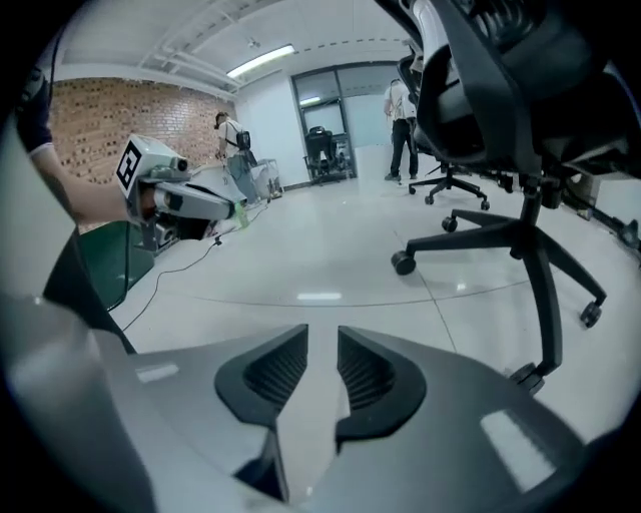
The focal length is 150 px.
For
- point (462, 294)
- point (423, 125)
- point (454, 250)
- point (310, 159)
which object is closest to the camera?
point (462, 294)

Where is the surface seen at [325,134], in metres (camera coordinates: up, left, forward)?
(2.084, -0.013, 2.258)

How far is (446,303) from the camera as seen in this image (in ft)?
0.932

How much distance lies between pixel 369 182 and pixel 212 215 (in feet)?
7.734

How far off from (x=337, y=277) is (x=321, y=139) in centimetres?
277.8

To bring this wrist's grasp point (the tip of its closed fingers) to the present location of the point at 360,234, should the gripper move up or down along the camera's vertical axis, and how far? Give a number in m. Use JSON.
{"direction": "up", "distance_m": 0.134}

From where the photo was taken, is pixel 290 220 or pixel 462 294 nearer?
pixel 462 294

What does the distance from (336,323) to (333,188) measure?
2109 millimetres

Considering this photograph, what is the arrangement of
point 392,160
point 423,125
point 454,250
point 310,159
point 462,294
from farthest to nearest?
point 310,159 > point 392,160 > point 423,125 > point 454,250 > point 462,294

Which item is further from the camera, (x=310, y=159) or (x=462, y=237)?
(x=310, y=159)

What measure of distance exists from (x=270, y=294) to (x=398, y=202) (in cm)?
103.0

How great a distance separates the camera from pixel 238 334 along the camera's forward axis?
321 millimetres

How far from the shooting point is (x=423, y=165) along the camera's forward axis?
6.962 ft

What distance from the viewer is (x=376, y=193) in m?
1.365

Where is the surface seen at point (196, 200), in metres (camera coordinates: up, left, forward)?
(0.062, 0.152, 0.143)

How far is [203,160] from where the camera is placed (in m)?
1.807

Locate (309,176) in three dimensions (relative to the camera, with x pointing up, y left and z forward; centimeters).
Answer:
(161.8, 30.3, 299.7)

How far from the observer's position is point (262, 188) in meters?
2.540

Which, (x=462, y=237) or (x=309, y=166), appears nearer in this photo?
(x=462, y=237)

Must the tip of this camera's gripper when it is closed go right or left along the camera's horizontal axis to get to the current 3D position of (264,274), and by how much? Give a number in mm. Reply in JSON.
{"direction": "left", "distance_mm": 214}

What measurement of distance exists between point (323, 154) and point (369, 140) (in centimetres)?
113.4

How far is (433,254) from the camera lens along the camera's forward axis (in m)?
0.441

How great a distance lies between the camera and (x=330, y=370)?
8.97 inches

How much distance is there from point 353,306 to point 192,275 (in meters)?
0.812

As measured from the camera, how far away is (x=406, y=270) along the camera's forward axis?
1.269 feet

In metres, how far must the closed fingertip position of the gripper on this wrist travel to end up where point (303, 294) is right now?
0.316

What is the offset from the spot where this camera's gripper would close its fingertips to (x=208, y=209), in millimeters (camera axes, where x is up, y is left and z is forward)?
(106, 135, 49)
